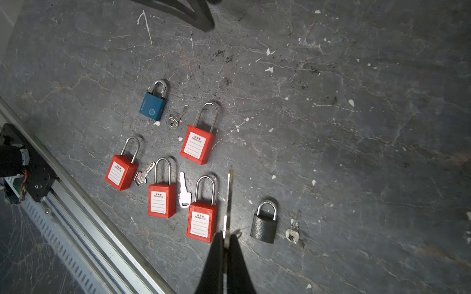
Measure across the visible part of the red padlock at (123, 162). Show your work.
Real span ≈ 4.2 cm
Edges: (113, 158), (137, 167)
Apparent span = √((137 - 113)² + (167 - 158)²) = 26 px
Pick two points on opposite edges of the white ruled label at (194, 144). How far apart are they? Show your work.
Real span ≈ 3.0 cm
Edges: (191, 155), (198, 135)
Apparent span = √((198 - 191)² + (155 - 135)²) = 21 px
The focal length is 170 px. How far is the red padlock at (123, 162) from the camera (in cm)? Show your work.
Depth = focal length × real span / apparent span = 170 × 4.2 / 26 = 27.5 cm
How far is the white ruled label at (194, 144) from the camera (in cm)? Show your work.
Depth = focal length × real span / apparent span = 170 × 3.0 / 21 = 24.3 cm
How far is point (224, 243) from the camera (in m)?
0.08
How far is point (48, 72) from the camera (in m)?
0.37
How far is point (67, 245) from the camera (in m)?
0.33
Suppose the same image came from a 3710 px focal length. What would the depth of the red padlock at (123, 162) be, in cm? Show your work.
Depth = focal length × real span / apparent span = 3710 × 4.2 / 26 = 599.3 cm
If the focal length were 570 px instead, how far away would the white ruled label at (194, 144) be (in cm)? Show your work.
Depth = focal length × real span / apparent span = 570 × 3.0 / 21 = 81.4 cm
